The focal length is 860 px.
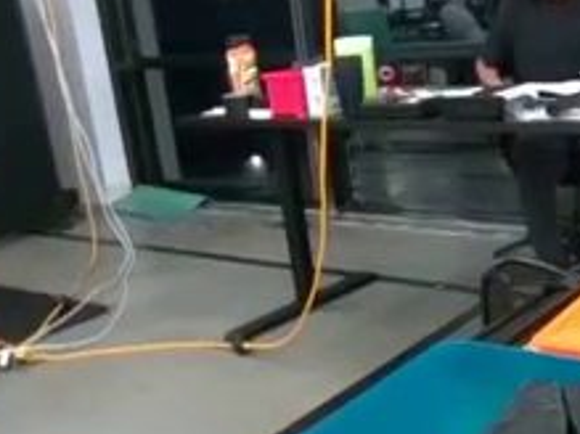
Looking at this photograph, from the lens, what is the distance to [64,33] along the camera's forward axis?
5.067m

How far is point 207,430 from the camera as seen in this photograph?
2500 millimetres

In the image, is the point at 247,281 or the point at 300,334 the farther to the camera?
the point at 247,281

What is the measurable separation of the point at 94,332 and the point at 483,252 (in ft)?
5.302

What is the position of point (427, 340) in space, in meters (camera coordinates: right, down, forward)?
(0.467, 0.417, 2.862)

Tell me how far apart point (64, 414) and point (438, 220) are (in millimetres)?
2117

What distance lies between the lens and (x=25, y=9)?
4.965 m

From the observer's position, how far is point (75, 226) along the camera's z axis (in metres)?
5.205

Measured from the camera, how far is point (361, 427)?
0.419m

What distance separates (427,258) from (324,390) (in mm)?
1318

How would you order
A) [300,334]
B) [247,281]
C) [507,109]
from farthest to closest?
[247,281], [300,334], [507,109]

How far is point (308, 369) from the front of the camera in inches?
110.27

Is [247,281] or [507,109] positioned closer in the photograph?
[507,109]

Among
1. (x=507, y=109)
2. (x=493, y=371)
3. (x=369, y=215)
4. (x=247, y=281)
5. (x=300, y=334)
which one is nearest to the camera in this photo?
(x=493, y=371)

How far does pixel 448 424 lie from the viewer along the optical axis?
0.467 m

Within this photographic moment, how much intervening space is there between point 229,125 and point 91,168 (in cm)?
249.7

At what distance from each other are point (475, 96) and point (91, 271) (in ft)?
8.235

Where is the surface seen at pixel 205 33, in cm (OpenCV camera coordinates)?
(-42.2, -98.3, 488.1)

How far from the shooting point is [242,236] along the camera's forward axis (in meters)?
4.564

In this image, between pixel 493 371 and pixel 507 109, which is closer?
pixel 493 371

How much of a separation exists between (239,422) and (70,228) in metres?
2.897

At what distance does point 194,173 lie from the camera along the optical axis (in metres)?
5.342

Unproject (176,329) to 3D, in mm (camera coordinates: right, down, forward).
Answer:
(-404, 424, 3335)
